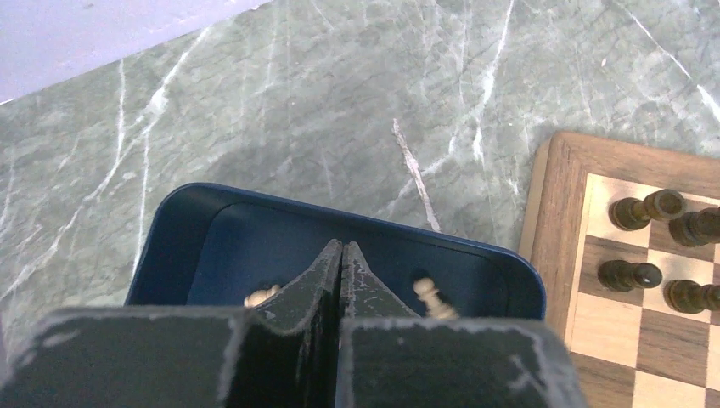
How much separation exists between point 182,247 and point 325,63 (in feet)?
0.483

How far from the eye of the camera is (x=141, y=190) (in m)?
0.240

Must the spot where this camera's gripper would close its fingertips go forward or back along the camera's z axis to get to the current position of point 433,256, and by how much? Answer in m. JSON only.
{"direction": "forward", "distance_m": 0.064}

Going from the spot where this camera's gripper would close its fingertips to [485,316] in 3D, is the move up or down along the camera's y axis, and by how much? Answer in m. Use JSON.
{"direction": "down", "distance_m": 0.044}

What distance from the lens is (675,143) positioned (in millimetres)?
217

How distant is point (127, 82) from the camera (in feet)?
0.842

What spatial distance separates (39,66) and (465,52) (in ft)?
0.959

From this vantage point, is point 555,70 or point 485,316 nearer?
point 485,316

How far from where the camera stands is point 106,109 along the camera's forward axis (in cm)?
25.4

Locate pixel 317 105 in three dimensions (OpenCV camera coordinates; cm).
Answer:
(-2.7, -6.6, 24.1)

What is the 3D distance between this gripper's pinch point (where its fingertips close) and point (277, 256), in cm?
8.5

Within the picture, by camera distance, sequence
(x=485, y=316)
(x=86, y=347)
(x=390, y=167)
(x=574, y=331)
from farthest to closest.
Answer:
(x=390, y=167), (x=485, y=316), (x=574, y=331), (x=86, y=347)

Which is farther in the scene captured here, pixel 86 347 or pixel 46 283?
pixel 46 283

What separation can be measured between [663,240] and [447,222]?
10.7cm

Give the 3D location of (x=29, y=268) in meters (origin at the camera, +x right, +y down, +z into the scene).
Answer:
(-0.215, 0.040, 0.237)

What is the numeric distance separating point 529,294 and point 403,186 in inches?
3.69

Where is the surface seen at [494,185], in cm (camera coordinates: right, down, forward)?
(8.2, -1.2, 22.1)

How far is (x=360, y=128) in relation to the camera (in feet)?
0.771

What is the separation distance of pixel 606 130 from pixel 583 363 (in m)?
0.137

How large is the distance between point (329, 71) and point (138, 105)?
0.441 feet

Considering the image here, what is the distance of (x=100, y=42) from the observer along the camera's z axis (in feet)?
0.823

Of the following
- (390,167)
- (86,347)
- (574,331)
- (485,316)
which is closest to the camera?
(86,347)

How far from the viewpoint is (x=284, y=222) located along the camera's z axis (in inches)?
8.86

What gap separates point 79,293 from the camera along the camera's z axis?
23.0 cm

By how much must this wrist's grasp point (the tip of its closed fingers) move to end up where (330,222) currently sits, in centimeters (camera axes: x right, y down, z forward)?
(-1.1, -0.8, 7.3)

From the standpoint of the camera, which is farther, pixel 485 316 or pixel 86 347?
pixel 485 316

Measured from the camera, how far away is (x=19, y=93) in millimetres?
262
